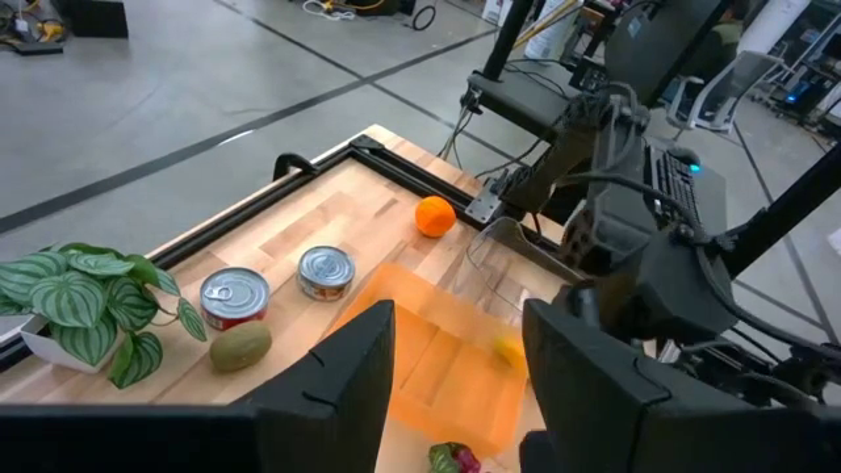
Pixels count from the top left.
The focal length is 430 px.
Input: Give me the width of the kiwi seen at (239, 344), please. Answer in mm. A rough figure will do.
Output: Approximately 51 millimetres
